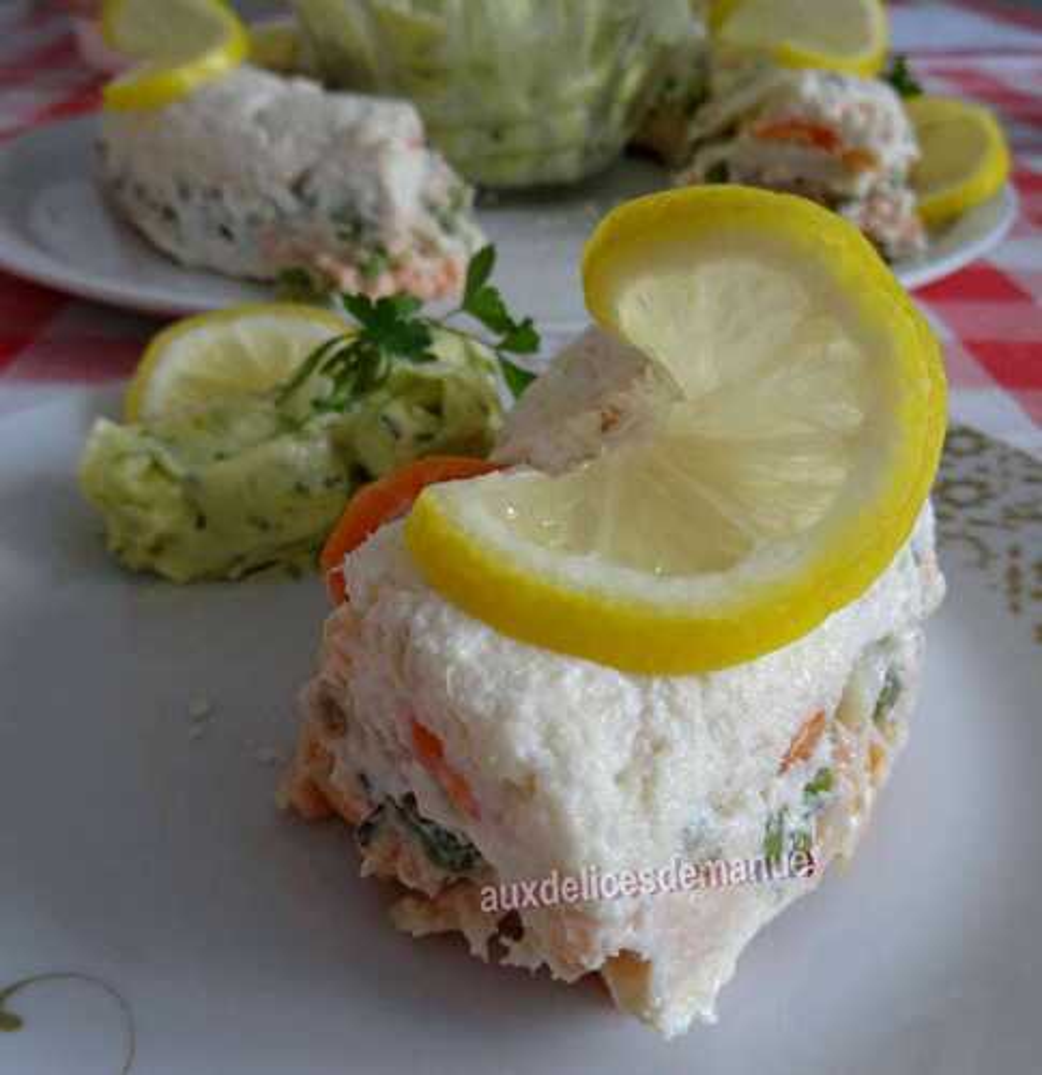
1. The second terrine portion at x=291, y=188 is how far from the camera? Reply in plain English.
The second terrine portion at x=291, y=188 is at a depth of 15.3 inches.
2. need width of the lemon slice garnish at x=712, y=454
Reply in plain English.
Side to side, the width of the lemon slice garnish at x=712, y=454 is about 2.1 inches.
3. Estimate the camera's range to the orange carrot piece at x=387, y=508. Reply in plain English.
The orange carrot piece at x=387, y=508 appears at a camera distance of 10.0 inches.
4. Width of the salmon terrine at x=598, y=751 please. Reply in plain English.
For the salmon terrine at x=598, y=751, the width is 2.5 inches.
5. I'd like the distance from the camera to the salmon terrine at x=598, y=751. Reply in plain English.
From the lens, the salmon terrine at x=598, y=751 is about 8.3 inches away.
